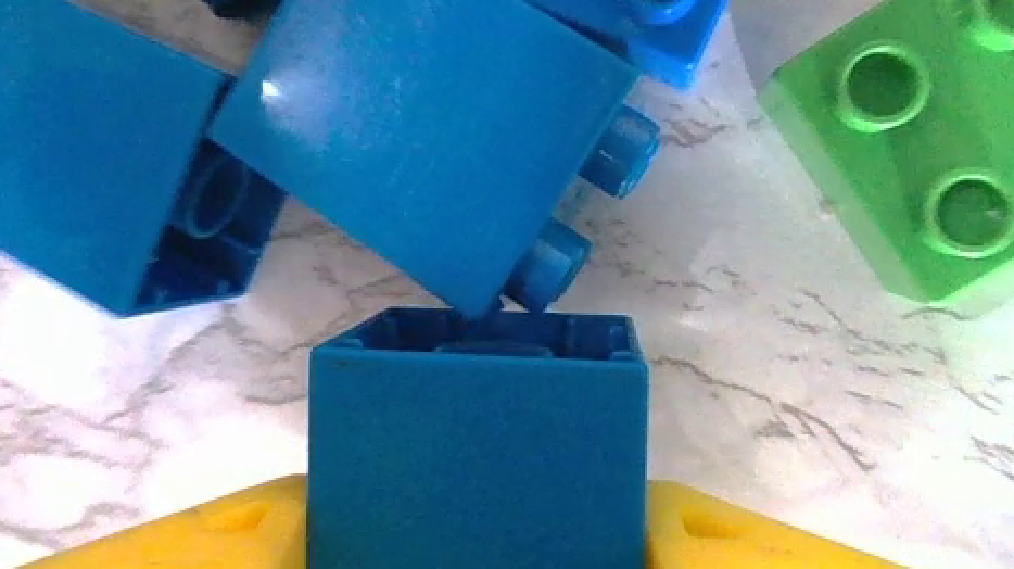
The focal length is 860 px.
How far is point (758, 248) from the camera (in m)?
0.11
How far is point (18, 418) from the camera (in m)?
0.14
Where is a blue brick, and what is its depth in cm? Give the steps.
Location: (472, 539)
Edge pixels: (307, 509), (645, 513)
Size in pixels = √((645 - 307)² + (513 - 509)²) = 338 px
Actual size ≈ 3.1 cm
Distance = focal length × actual size / size in pixels = 860 × 3.1 / 338 = 7.9 cm
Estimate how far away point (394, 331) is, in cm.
9.8
